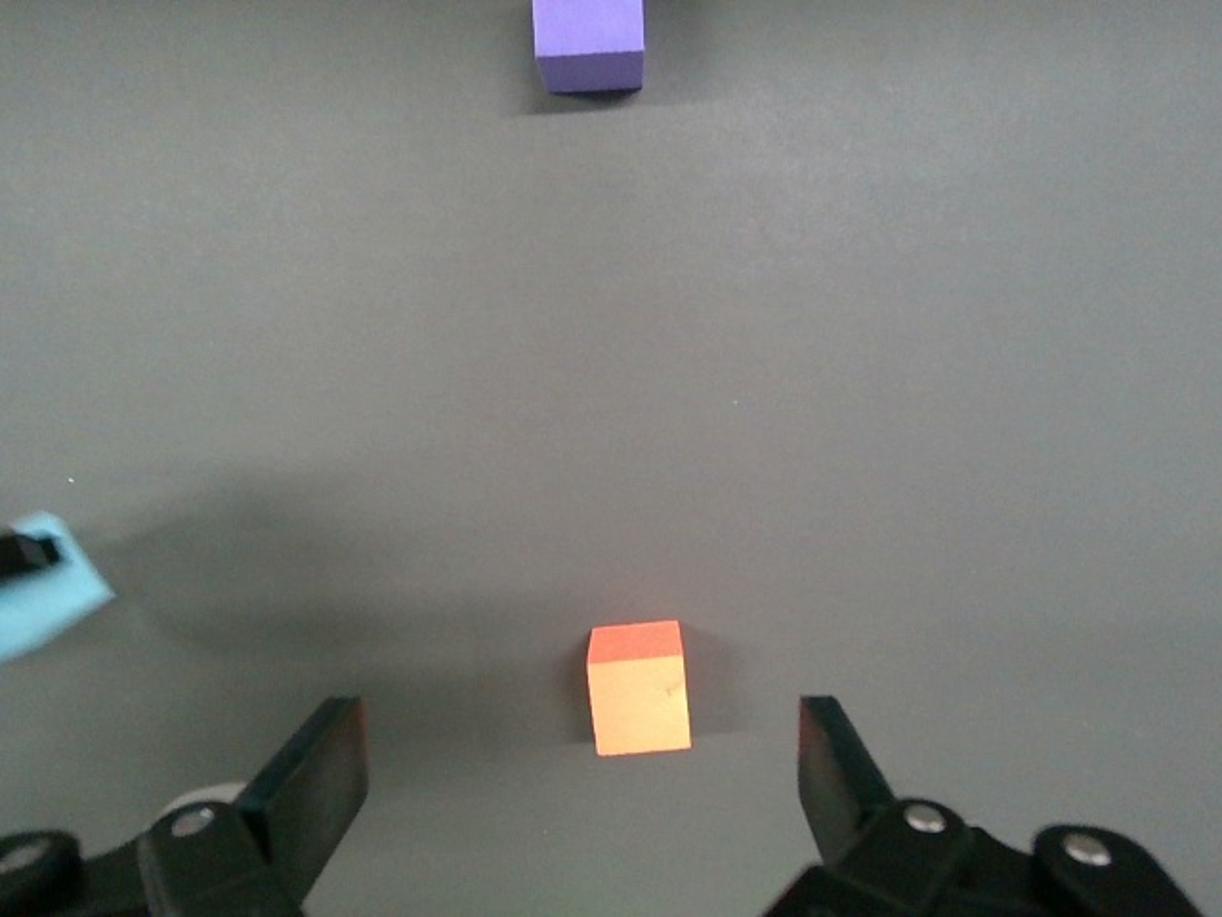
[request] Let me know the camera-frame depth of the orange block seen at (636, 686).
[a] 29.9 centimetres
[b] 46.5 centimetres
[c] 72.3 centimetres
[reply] [b] 46.5 centimetres
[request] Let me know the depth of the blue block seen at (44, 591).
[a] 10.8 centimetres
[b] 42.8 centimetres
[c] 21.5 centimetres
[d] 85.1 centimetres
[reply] [b] 42.8 centimetres
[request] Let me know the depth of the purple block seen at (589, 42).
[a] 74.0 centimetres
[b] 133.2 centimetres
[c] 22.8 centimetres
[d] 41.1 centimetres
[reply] [d] 41.1 centimetres
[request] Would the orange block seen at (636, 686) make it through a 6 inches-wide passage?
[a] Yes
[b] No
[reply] [a] Yes
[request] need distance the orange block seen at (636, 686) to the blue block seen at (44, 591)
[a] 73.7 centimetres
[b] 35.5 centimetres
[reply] [b] 35.5 centimetres
